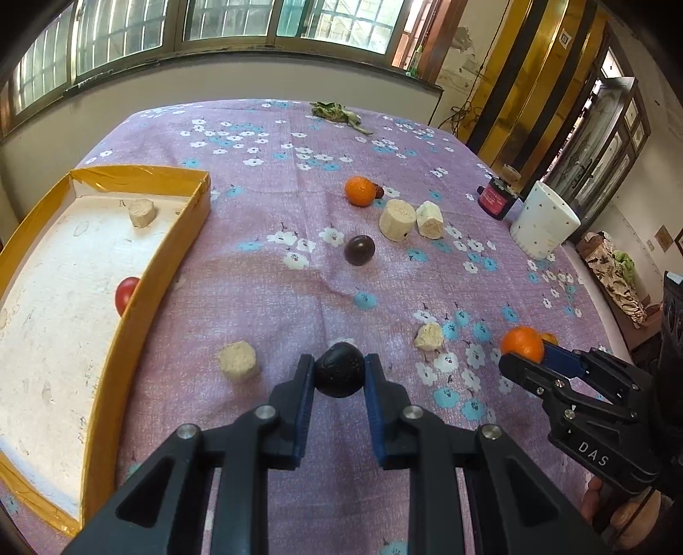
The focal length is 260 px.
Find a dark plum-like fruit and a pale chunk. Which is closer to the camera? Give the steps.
Dark plum-like fruit: at (340, 368), depth: about 11.6 cm
Pale chunk: at (141, 212), depth: about 19.4 cm
Compare the depths: 11.6 < 19.4
Answer: dark plum-like fruit
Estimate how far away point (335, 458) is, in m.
0.139
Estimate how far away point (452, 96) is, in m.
1.054
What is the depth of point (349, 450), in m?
0.144
